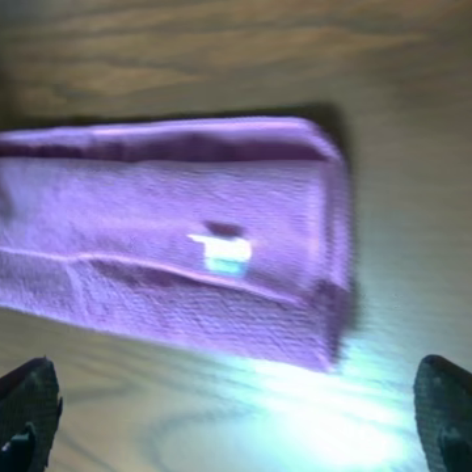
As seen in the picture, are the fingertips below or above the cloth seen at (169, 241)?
below

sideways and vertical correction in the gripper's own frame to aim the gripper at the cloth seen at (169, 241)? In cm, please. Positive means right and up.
(-3.4, -2.8)

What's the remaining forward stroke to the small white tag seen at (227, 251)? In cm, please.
12.1

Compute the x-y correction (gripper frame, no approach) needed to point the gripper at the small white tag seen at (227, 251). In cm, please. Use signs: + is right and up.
(-0.2, -2.6)

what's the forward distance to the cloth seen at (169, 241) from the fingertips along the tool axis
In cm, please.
13.5

